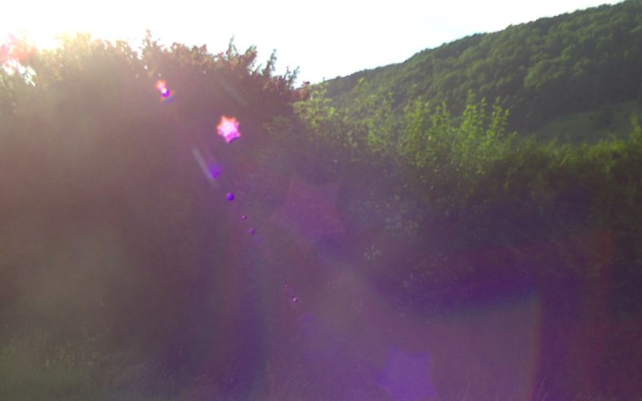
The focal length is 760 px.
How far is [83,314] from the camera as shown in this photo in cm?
1645

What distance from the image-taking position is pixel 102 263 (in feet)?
48.8

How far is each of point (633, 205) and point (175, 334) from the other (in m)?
7.98

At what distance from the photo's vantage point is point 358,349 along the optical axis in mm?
10585

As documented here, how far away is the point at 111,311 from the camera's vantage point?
1456 cm

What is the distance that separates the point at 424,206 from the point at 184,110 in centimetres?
599

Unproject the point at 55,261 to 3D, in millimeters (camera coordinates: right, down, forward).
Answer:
(-4683, 1040, 12994)

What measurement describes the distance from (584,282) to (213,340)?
20.3 ft

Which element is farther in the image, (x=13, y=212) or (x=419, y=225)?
(x=13, y=212)

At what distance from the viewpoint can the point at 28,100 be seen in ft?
54.5

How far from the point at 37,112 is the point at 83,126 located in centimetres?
315

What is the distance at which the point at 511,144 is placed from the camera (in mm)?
9874

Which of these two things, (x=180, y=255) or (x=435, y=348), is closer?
(x=435, y=348)

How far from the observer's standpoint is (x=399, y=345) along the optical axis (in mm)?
10541

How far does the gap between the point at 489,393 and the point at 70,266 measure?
7.82 meters

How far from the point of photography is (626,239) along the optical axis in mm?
8855

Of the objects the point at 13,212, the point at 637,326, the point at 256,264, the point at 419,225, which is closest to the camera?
the point at 637,326

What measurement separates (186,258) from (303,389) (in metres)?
3.02

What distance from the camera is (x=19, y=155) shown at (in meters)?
14.5

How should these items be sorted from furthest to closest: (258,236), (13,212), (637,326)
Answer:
(13,212) → (258,236) → (637,326)

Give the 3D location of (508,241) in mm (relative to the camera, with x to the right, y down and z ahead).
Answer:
(2265, 494, 9351)

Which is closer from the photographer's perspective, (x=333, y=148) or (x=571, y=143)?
(x=571, y=143)

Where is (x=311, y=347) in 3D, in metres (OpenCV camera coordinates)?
(-0.15, 2.15, 11.25)
